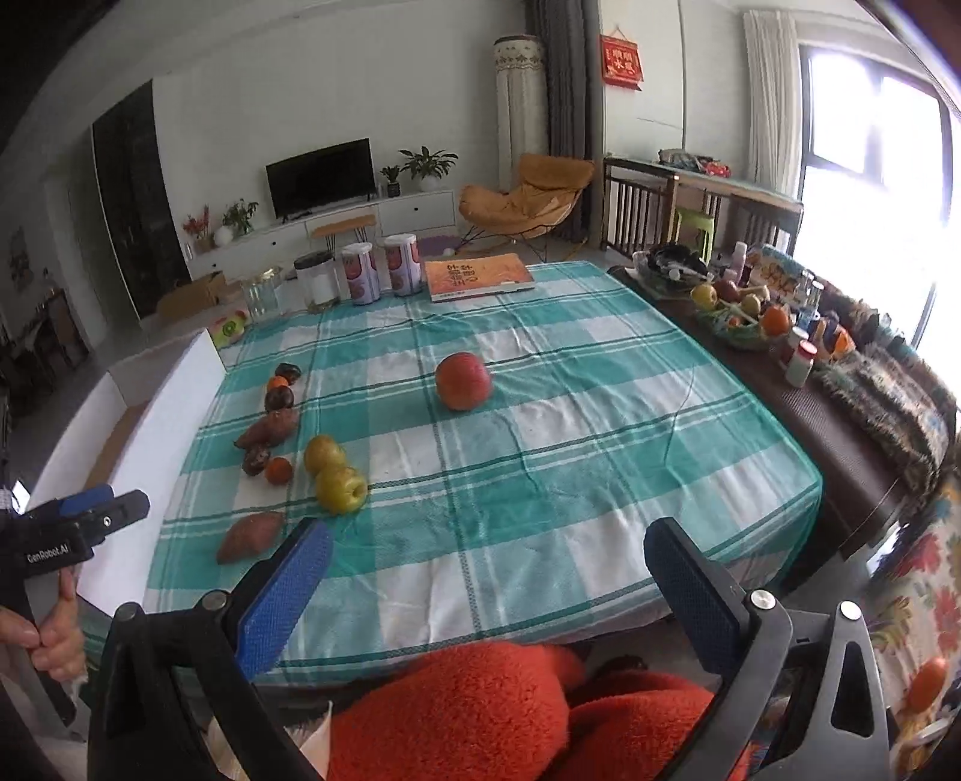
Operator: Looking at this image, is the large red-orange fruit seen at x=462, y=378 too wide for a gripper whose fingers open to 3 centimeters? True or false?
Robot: true
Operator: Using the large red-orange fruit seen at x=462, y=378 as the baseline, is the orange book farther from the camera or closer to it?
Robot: farther
